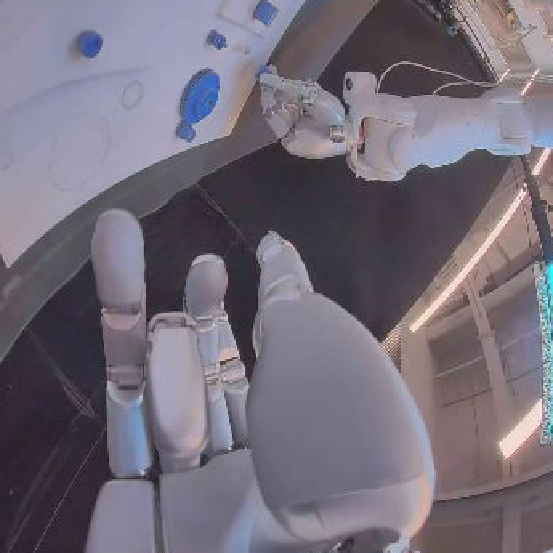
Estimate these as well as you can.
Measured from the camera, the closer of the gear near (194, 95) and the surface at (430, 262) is the gear near (194, 95).
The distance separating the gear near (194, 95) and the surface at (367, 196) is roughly 95 centimeters.
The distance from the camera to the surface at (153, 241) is 73 centimeters.
